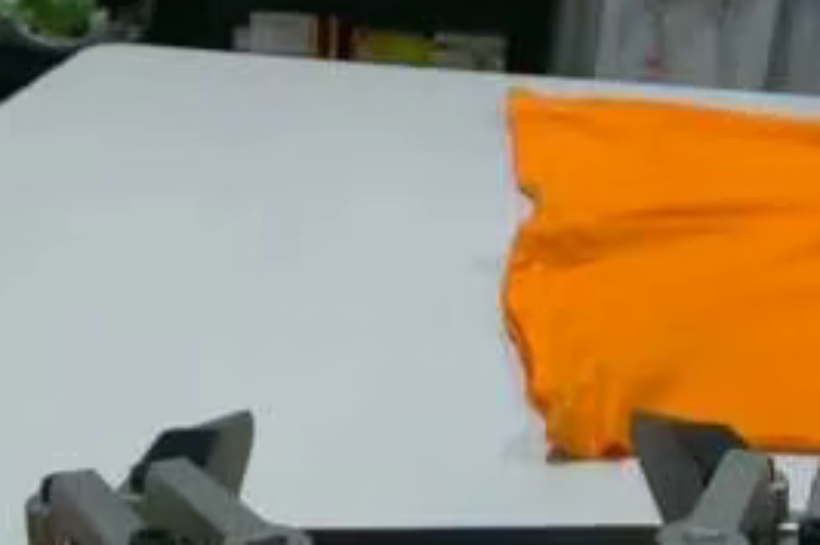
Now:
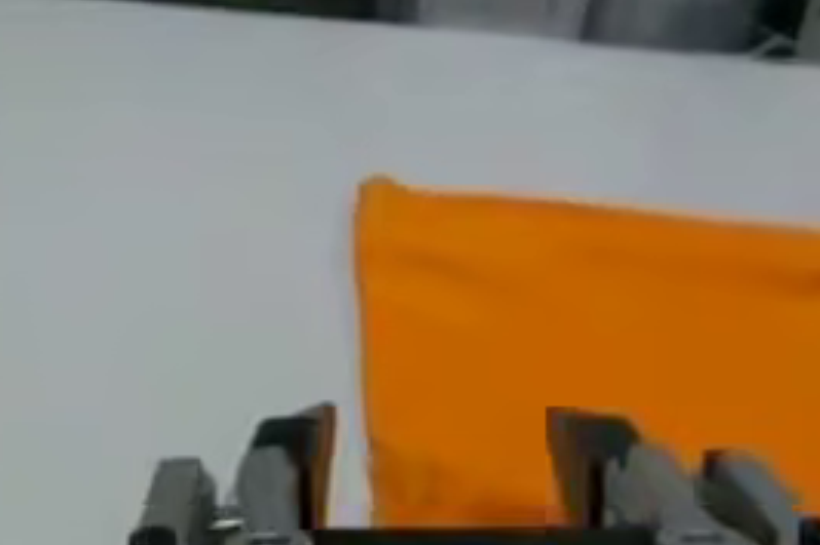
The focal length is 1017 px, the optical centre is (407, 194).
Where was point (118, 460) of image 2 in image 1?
[336, 359]
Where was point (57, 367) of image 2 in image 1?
[284, 299]
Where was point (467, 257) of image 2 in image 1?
[634, 239]
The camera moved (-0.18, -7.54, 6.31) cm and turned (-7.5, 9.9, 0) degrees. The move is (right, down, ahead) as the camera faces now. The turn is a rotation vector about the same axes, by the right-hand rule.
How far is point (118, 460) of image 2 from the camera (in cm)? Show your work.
In image 1: (336, 359)
Lens distortion: small
With the camera's turn undone = (336, 359) rotated by (7.5, -9.9, 0) degrees = (157, 227)
Disparity in y = 227 - 460 = -233 px
Pixels from centre = 227 - 194 = 33 px
Depth = (focal length * move down - pixels from centre * move ahead) / disparity = (1017 * (-7.54) - 33 * 6.31) / (-233) = (-7668.18 - 208.23) / (-233) = -7876.41 / (-233) = 33.8 cm
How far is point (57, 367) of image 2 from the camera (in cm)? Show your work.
In image 1: (284, 299)
Lens distortion: small
With the camera's turn undone = (284, 299) rotated by (7.5, -9.9, 0) degrees = (101, 167)
Disparity in y = 167 - 367 = -200 px
Pixels from centre = 167 - 194 = -27 px
Depth = (focal length * move down - pixels from centre * move ahead) / disparity = (1017 * (-7.54) - (-27) * 6.31) / (-200) = (-7668.18 - (-170.37)) / (-200) = -7497.81 / (-200) = 37.5 cm
